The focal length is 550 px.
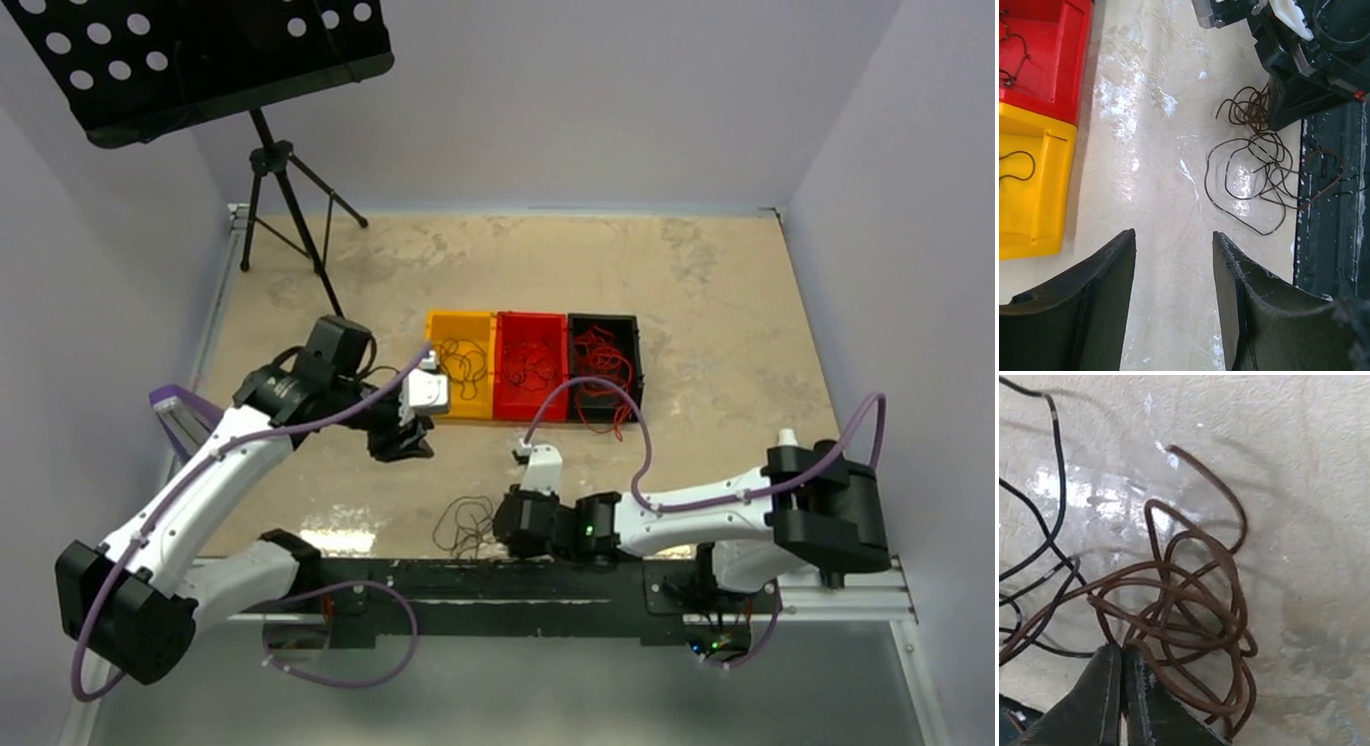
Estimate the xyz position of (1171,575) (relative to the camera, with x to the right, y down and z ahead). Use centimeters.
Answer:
(-0.4, 0.4, 14.8)

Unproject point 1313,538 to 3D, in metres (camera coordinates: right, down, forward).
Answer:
(0.031, -0.005, 0.137)

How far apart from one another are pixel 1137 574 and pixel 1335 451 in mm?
59

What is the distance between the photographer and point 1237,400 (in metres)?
0.14

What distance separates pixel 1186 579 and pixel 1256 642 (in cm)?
2.5

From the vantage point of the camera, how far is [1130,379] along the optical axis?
0.14m

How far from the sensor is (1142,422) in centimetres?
14.2

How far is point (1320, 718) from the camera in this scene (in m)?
0.15

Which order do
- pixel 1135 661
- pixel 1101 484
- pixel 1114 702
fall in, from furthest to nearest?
pixel 1101 484, pixel 1135 661, pixel 1114 702

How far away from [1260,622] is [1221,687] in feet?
0.07

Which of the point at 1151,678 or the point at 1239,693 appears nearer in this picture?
the point at 1151,678

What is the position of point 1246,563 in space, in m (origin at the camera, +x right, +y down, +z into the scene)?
(0.016, 0.001, 0.143)

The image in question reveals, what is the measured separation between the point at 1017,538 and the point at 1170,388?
0.06 meters

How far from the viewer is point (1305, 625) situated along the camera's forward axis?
5.59 inches

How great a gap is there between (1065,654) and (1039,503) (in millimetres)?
46

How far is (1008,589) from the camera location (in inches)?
6.42

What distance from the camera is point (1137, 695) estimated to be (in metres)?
0.10

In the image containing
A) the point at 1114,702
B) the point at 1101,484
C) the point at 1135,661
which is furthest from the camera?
the point at 1101,484

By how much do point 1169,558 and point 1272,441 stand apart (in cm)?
4.0

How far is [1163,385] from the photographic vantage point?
0.14 metres

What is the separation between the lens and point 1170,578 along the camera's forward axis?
0.15 m

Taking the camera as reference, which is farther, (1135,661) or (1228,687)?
(1228,687)
